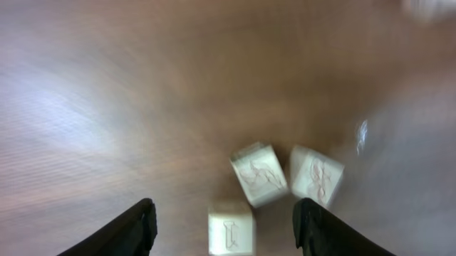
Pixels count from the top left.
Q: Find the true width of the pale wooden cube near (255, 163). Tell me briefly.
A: The physical width of the pale wooden cube near (255, 163) comes out to 3.0 cm.
